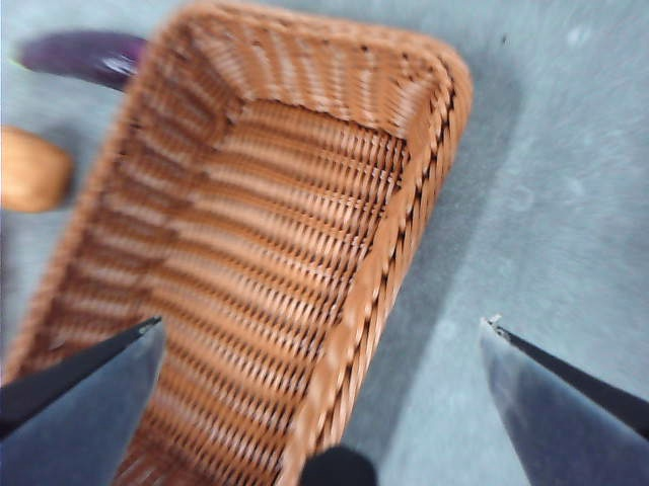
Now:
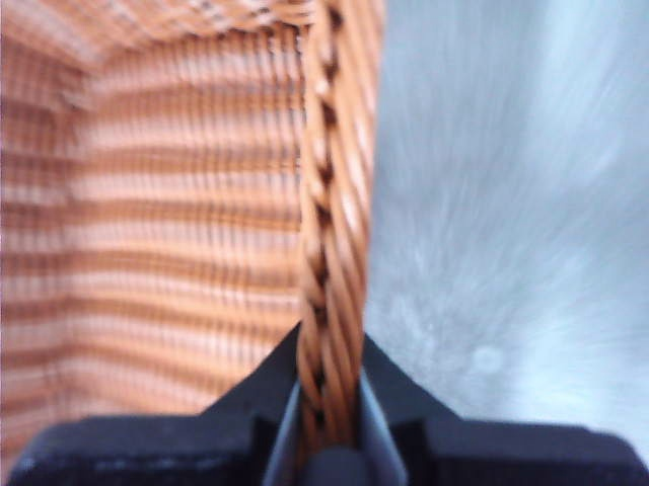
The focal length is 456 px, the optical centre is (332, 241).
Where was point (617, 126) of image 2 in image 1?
[549, 177]
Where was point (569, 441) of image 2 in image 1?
on the gripper
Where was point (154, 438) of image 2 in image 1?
on the gripper
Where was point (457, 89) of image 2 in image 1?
hidden
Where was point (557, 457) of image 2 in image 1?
on the gripper
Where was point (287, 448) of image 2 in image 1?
on the gripper
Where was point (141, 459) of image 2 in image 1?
on the gripper
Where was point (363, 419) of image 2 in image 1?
on the gripper
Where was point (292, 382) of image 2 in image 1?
on the gripper
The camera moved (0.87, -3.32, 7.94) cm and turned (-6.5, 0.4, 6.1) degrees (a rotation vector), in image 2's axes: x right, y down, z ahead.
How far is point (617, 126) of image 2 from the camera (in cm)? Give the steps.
In image 1: (549, 177)
Lens distortion: small
With the camera's turn undone = (549, 177) rotated by (6.5, -0.4, -6.1) degrees = (540, 100)
Disparity in x = 540 - 617 = -77 px
Pixels from centre = 540 - 332 = 208 px
Depth = (focal length * move right - pixels from centre * move ahead) / disparity = (456 * 0.87 - 208 * 7.94) / (-77) = (396.72 - 1651.52) / (-77) = -1254.8 / (-77) = 16.3 cm
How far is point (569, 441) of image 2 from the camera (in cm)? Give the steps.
In image 1: it moves with the camera, so can't triangulate
Depth ≈ 5.6 cm
